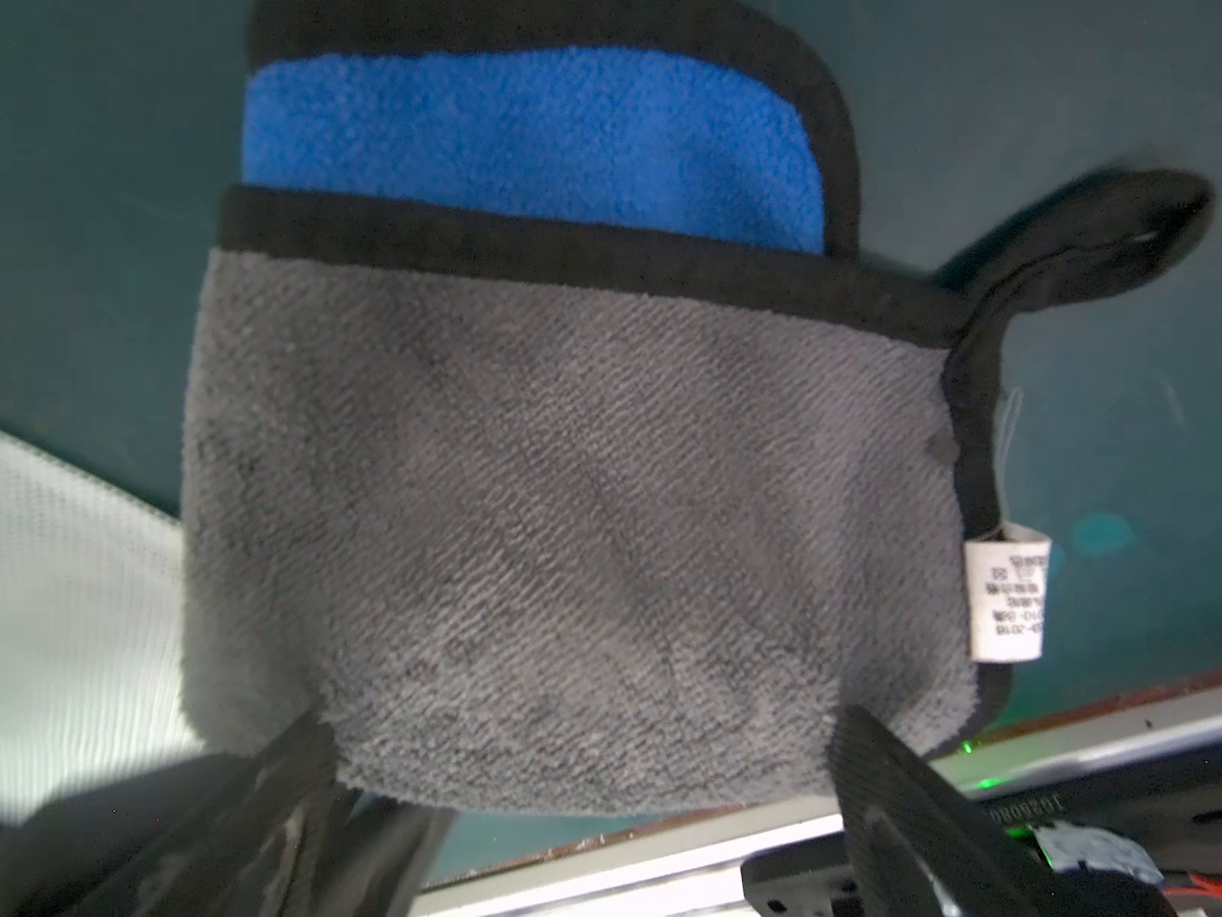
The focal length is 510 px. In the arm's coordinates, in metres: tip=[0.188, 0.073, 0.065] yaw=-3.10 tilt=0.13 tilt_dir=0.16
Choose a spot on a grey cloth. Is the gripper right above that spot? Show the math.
Grey cloth: at (565, 509)
Going straight down, the gripper lands at: (590, 749)
Error right in the image ~ -0.007 m
Error up in the image ~ 0.036 m
Image right, in the arm's axes = (cos(yaw), sin(yaw)) = (cos(-3.10), sin(-3.10)) = (-0.999, -0.042)
Image up, in the arm's axes = (-sin(yaw), cos(yaw)) = (0.042, -0.999)
Move = error right * image right + error up * image up = -0.007 * (-0.999, -0.042) + 0.036 * (0.042, -0.999) = (0.009, -0.036) m
Target = tip + move = (0.188, 0.073) + (0.009, -0.036) = (0.197, 0.037) m
Length of the move = sqrt(0.009**2 + (-0.036)**2) = 0.037 m
Lined up (within 0.02 m)? 0.037 >= 0.02, so no
